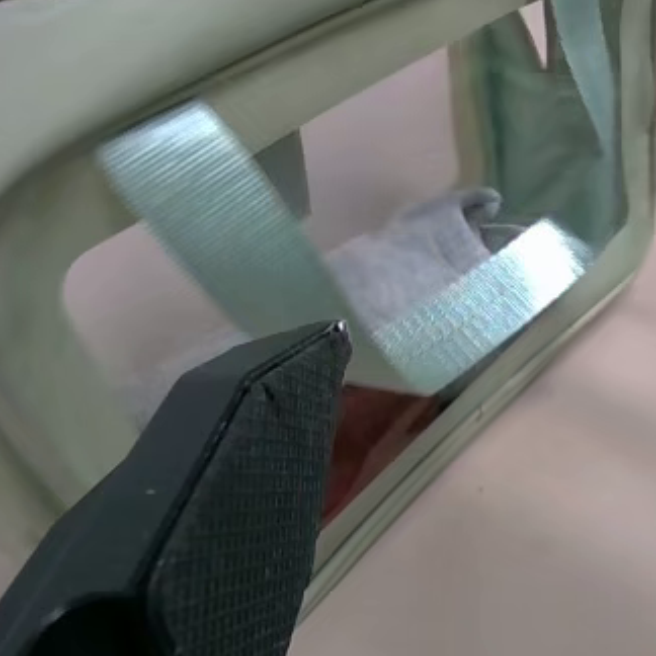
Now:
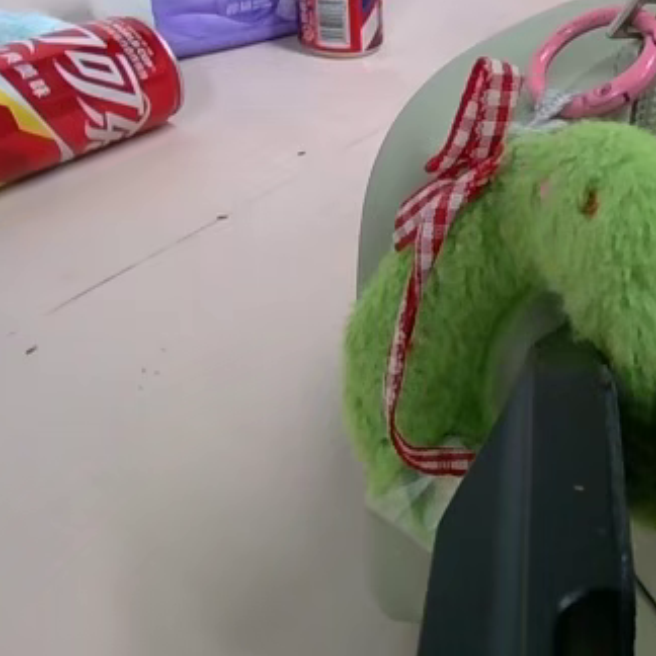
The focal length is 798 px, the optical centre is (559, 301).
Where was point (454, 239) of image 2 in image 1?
out of view
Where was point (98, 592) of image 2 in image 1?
out of view
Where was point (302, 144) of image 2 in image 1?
hidden
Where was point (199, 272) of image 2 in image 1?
out of view
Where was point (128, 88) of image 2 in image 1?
out of view
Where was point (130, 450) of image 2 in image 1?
out of view
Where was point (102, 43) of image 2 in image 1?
out of view
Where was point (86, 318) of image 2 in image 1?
out of view
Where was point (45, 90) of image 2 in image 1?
out of view
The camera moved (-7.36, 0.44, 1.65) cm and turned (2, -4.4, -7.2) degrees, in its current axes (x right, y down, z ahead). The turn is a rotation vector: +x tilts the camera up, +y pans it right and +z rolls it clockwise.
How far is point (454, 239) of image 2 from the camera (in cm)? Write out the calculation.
In image 1: out of view, so can't triangulate
Depth by eye ≈ 10.5 cm
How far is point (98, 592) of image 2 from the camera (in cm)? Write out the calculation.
In image 1: out of view, so can't triangulate
Depth by eye ≈ 20.0 cm
